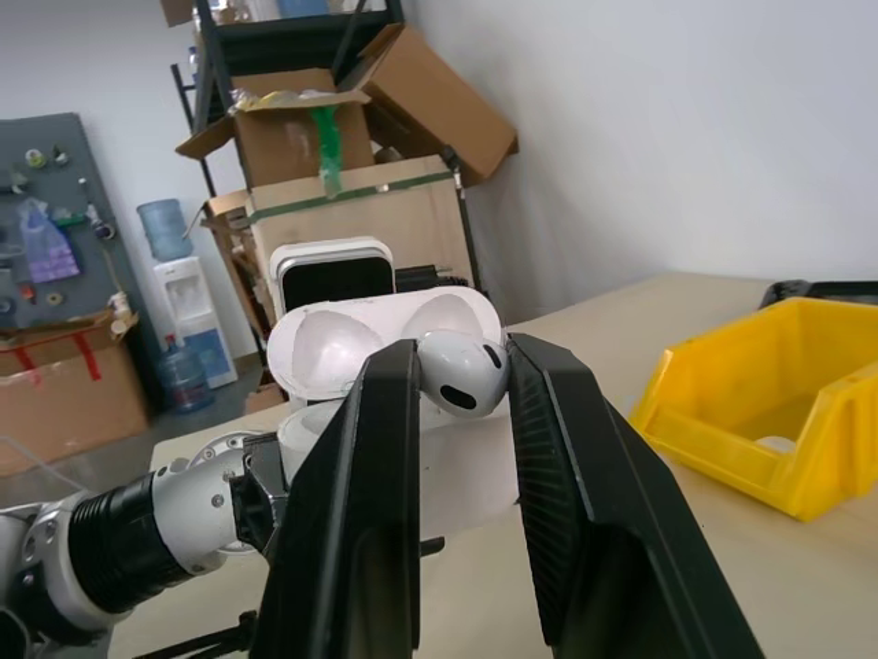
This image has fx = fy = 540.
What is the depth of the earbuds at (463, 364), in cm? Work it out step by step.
Real span ≈ 1.5 cm
Endpoints: (463, 332), (463, 418)
Span in pixels = 418 − 332 = 86 px
Distance = focal length × real span / span in pixels = 540 × 1.5 / 86 = 9.4 cm
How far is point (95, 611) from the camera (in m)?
0.24
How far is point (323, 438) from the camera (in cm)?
6.9
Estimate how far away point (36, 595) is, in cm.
22.9
